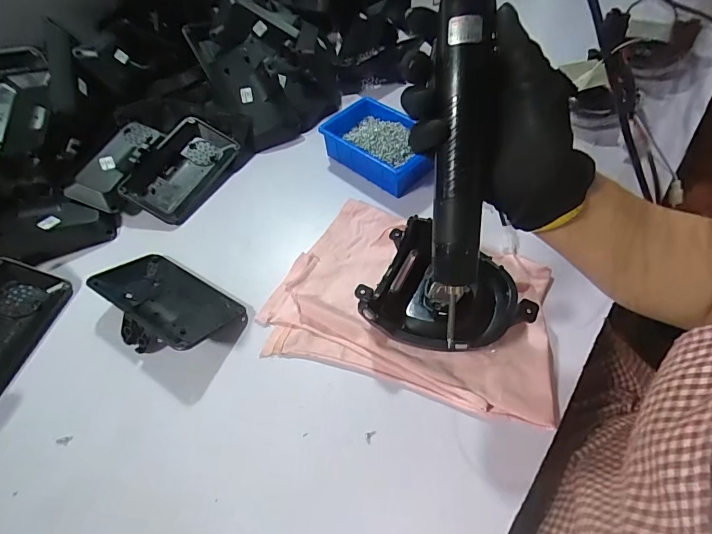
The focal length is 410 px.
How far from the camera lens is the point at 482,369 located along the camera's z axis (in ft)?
1.259

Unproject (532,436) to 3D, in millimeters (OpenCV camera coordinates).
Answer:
(151, 145, 353)

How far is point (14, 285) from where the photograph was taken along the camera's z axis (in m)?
0.470

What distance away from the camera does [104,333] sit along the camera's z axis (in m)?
0.445

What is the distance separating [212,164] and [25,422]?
370 mm

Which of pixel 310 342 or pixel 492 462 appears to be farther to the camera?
pixel 310 342

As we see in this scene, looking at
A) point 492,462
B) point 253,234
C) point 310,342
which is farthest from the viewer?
point 253,234

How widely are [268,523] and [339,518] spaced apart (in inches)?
2.25

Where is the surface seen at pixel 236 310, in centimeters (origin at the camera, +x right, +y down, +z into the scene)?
(-13.0, 4.7, 44.5)

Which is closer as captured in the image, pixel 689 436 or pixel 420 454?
pixel 689 436

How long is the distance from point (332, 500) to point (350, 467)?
28 millimetres

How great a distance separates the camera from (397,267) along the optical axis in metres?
0.424

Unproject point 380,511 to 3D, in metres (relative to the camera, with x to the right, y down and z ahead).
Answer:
(0.019, 0.197, 0.331)

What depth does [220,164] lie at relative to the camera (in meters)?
0.591

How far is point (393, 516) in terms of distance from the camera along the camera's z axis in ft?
1.082

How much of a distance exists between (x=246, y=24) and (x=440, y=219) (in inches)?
23.59

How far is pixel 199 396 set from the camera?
0.402m

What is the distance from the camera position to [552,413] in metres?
0.352

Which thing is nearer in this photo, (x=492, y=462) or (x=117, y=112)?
(x=492, y=462)

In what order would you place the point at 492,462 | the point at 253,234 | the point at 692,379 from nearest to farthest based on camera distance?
1. the point at 692,379
2. the point at 492,462
3. the point at 253,234

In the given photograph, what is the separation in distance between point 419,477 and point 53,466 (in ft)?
1.065

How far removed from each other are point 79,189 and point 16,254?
0.354 ft

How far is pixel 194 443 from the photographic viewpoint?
0.374 meters
